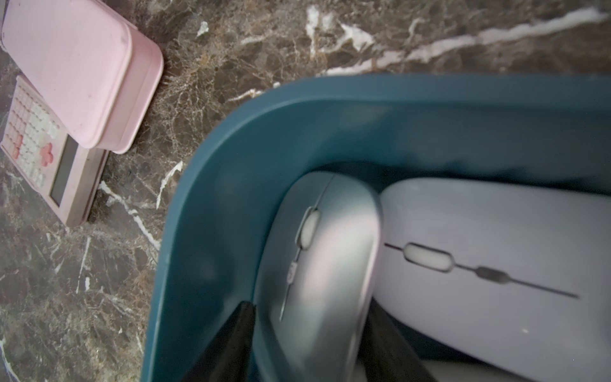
The white mouse @ x=495, y=247 is at a depth of 0.07 metres.
From the camera's viewpoint, the closer of the point at x=178, y=109 and the point at x=102, y=351 is the point at x=178, y=109.
The direct distance between the point at x=174, y=145 and the white mouse @ x=495, y=247 works out to 0.19 metres.
The distance between the lens and the point at x=409, y=246 is 0.08 metres.
The real-world distance between the point at x=102, y=351 and the point at x=182, y=266 is approximately 0.20 metres.
The direct distance between the point at x=178, y=109 and the point at x=107, y=85 works out to 0.04 metres.
Going straight from the point at x=81, y=17 to the point at x=409, y=246 covers 0.25 metres.
From the viewpoint of this photo, the point at x=81, y=17 is 0.15 metres away.
